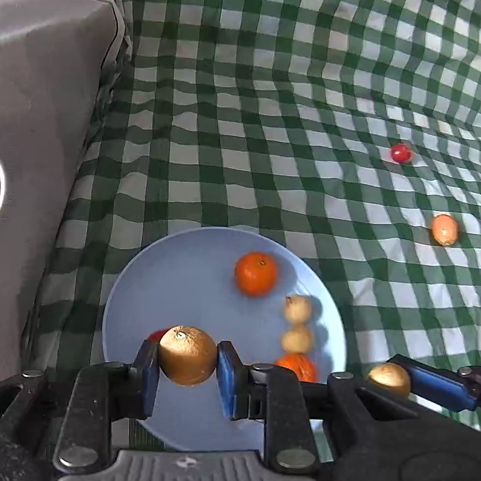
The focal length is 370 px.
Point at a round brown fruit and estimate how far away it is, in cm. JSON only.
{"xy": [187, 350], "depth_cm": 13.5}
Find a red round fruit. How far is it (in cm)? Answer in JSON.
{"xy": [401, 154], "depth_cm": 45.2}
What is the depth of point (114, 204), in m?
0.35
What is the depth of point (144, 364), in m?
0.12
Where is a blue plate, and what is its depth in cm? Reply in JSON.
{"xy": [179, 281], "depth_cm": 31.1}
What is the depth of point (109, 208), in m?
0.35
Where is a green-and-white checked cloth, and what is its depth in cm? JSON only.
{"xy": [289, 53], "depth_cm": 50.7}
